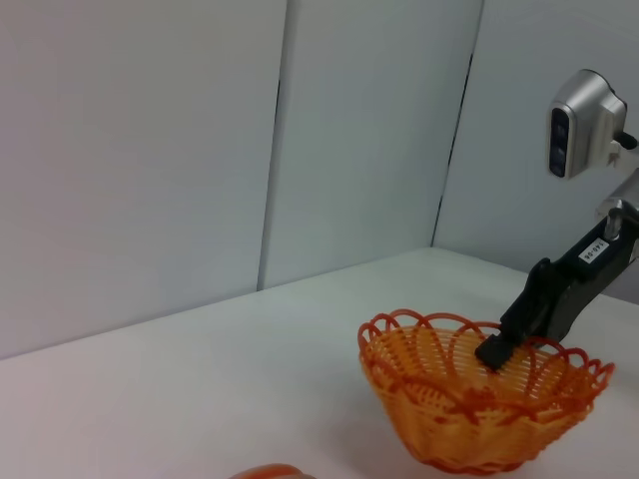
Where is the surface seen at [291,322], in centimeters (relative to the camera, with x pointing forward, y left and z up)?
(56.5, 2.0, -7.5)

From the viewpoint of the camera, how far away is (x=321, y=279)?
2.313ft

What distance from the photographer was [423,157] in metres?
0.835

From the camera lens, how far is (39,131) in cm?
39.6

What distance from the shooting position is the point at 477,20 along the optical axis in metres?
0.845

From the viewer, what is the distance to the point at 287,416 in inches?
16.09

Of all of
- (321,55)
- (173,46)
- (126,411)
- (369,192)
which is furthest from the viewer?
(369,192)

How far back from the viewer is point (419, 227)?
0.894m

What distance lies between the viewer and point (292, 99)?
58.0cm

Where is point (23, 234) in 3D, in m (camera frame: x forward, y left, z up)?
(0.410, 0.193, 0.006)

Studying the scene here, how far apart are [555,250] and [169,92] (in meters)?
0.604

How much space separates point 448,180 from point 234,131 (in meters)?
0.474

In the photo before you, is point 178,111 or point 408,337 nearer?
point 408,337

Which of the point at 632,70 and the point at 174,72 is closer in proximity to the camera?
the point at 174,72

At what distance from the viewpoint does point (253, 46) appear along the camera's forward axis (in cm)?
51.8

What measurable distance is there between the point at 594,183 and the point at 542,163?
2.80 inches

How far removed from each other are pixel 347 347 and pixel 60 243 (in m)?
0.248

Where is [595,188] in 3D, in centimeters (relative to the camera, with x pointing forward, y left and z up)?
(80.7, -37.1, 7.1)

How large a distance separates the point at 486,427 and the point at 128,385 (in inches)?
9.45

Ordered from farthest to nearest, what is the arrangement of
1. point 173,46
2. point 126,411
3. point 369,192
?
point 369,192
point 173,46
point 126,411

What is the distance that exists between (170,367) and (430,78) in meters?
0.518

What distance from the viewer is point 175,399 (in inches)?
16.12

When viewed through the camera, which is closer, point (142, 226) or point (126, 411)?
point (126, 411)
